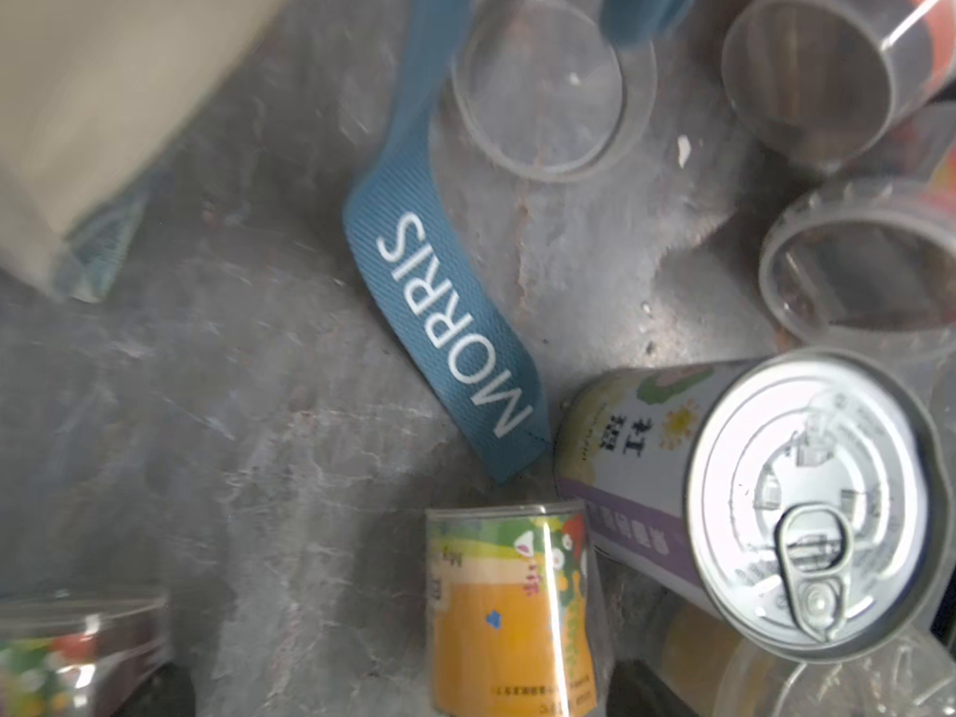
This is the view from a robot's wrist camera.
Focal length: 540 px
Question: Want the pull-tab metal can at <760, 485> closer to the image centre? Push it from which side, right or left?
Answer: right

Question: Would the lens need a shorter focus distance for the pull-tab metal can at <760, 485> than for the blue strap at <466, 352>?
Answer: yes

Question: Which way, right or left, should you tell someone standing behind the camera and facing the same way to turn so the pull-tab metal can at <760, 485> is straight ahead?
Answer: right

